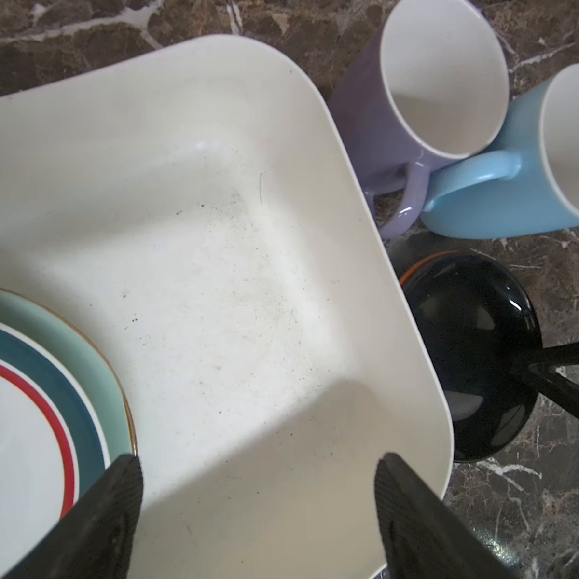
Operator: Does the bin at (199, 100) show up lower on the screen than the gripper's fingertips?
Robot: no
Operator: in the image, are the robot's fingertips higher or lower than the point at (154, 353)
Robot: lower
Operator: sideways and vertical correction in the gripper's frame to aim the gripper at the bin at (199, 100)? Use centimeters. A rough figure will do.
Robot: left 3 centimeters; up 10 centimeters
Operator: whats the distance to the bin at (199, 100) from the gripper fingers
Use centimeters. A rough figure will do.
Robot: 19 centimeters
